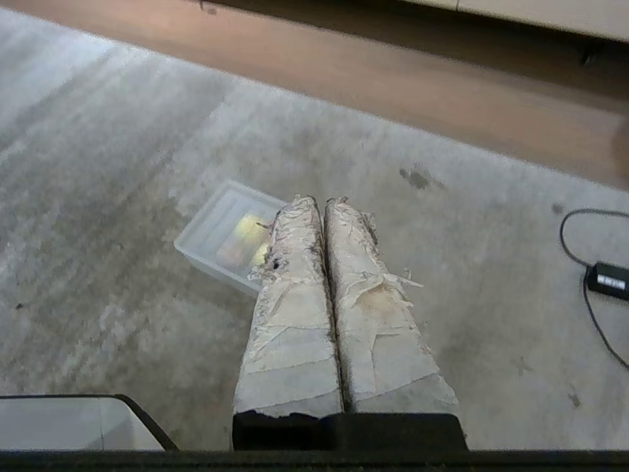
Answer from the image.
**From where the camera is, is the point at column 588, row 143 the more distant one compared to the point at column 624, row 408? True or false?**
True

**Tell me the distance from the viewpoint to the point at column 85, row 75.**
Approx. 1178 mm

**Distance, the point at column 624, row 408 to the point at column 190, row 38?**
Approx. 1367 mm

